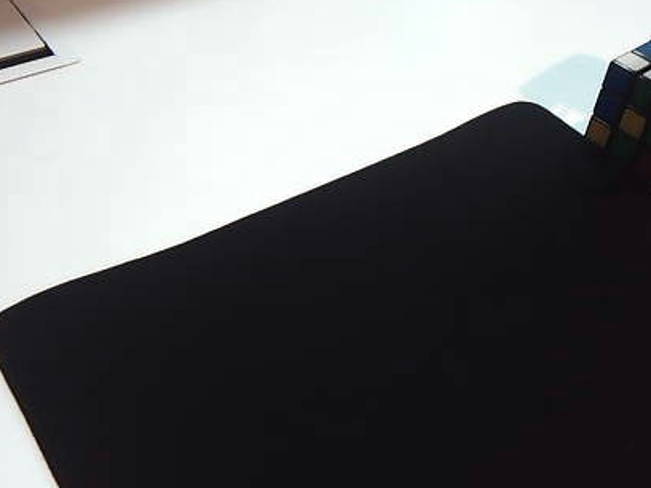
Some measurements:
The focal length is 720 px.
### Which is closer to where the photo was taken from, the spot at (273,179) or the spot at (213,83)?
spot at (273,179)

### Which is closer to where the photo was taken from, the spot at (524,469) or the spot at (123,32)?
spot at (524,469)

### Which is closer to where the photo was taken from, the spot at (420,380) or the spot at (200,66)?
spot at (420,380)

### What's the distance from my viewpoint to the spot at (152,93), in cm? Just the number.
49.8

